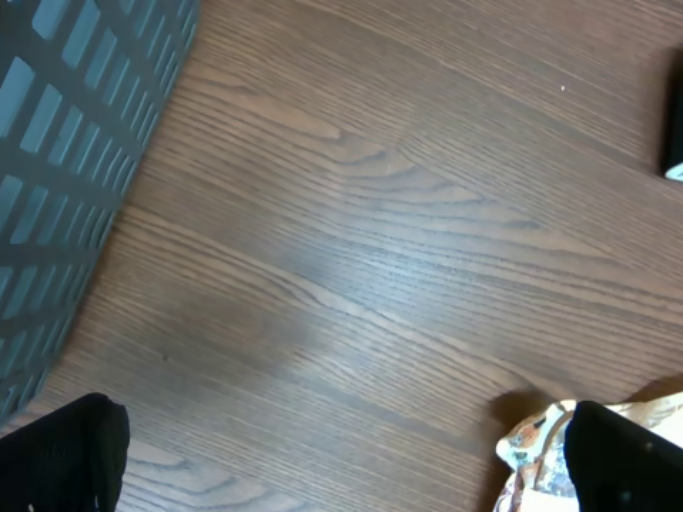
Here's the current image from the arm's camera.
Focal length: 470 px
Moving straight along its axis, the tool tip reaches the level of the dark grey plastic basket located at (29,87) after 0.10 metres.
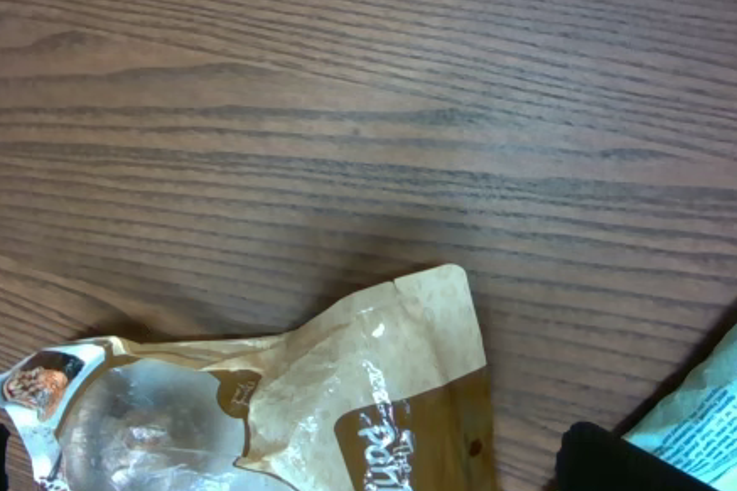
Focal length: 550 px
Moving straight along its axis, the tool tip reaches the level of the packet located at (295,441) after 0.09 metres.
